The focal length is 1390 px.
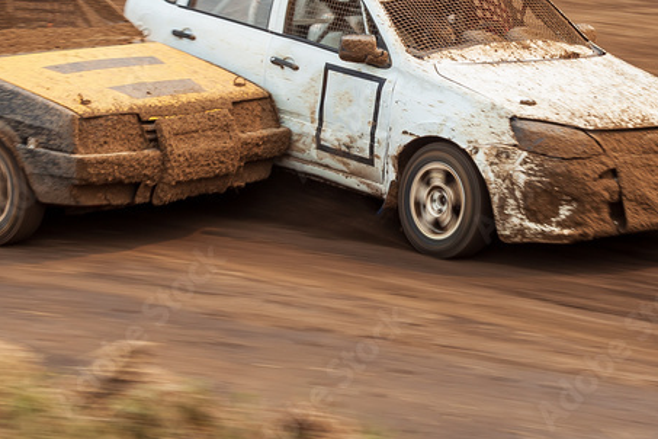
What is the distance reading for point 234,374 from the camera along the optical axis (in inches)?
230

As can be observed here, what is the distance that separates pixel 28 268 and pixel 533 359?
266 cm

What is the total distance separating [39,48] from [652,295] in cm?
372

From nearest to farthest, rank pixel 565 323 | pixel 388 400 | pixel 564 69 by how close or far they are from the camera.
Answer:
pixel 388 400 → pixel 565 323 → pixel 564 69

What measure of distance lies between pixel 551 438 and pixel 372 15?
135 inches

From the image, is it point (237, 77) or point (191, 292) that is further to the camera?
point (237, 77)

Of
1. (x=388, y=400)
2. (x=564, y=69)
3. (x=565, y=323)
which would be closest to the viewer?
(x=388, y=400)

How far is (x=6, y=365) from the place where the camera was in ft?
18.5

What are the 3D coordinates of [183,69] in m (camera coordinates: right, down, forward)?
(-0.87, -0.90, 8.25)

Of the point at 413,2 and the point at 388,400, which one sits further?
the point at 413,2

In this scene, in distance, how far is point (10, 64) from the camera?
7721mm

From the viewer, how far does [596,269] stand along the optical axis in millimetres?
7773

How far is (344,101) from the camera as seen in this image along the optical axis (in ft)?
26.8

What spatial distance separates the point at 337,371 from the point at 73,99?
2391mm

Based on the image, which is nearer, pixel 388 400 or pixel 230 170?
pixel 388 400

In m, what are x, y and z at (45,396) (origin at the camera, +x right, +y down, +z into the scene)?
(-1.09, 0.68, 5.32)

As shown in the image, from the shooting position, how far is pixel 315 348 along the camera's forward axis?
245 inches

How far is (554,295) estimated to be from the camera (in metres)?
7.27

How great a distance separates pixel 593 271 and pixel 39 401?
141 inches

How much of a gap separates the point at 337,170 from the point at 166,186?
3.66 ft

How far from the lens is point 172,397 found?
5.36 metres

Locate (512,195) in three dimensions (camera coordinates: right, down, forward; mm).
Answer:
(957, -129, 7421)

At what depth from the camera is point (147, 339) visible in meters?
6.22
